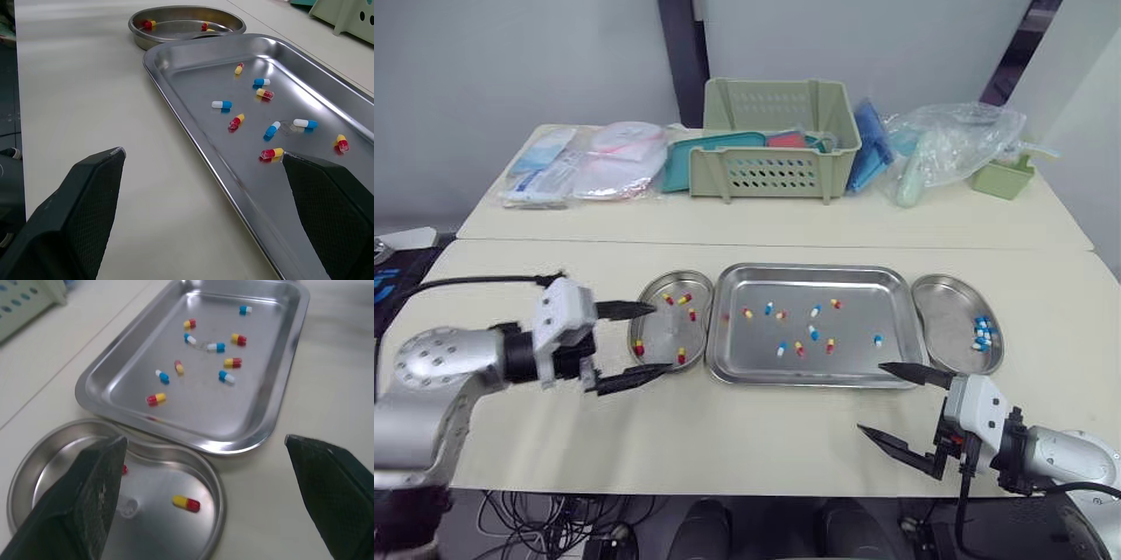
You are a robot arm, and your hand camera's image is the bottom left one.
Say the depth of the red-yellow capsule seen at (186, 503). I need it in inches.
6.8

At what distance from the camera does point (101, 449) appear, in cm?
7.6

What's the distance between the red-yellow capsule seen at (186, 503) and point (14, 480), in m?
0.134

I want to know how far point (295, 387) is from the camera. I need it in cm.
23.9

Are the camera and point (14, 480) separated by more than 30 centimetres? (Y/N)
N

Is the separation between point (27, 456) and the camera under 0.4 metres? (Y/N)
Y

